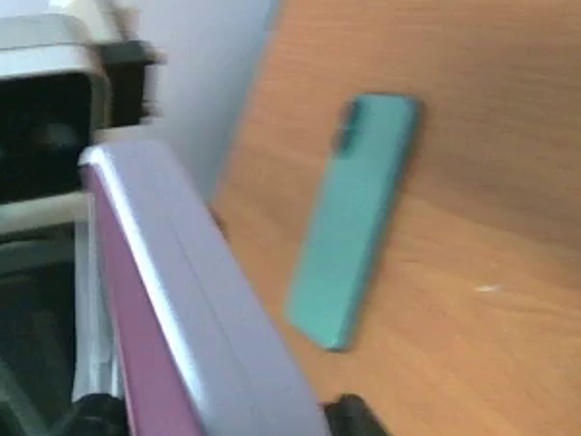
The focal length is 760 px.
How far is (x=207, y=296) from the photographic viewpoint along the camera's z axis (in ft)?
0.272

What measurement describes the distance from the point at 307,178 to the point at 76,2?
0.333 metres

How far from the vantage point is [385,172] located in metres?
0.419

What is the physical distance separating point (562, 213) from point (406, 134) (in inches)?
4.59

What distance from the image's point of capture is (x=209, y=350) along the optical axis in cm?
7.7

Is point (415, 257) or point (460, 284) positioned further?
point (415, 257)

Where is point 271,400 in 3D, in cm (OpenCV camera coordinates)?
(-0.2, 1.7, 7.4)

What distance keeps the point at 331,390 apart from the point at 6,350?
27.9 centimetres

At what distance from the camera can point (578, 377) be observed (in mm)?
291

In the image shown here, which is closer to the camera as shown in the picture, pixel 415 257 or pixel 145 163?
pixel 145 163

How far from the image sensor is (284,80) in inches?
22.97

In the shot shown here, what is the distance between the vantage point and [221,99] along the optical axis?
0.708 meters

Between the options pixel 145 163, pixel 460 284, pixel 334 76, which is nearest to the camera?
pixel 145 163

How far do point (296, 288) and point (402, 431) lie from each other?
130 millimetres

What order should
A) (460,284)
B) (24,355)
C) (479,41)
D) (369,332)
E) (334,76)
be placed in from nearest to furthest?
(24,355)
(460,284)
(479,41)
(369,332)
(334,76)

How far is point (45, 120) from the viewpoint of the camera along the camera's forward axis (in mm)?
172

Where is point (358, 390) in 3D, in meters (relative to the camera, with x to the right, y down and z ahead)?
(0.034, 0.090, 0.407)

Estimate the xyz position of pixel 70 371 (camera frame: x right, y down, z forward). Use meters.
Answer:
(-0.051, 0.036, 0.174)

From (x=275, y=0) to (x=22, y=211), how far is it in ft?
1.791

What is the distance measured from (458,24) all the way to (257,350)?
35.5cm

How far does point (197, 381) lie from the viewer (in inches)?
2.90

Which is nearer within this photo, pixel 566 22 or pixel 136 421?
pixel 136 421

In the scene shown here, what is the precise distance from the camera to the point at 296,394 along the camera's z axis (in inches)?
2.97
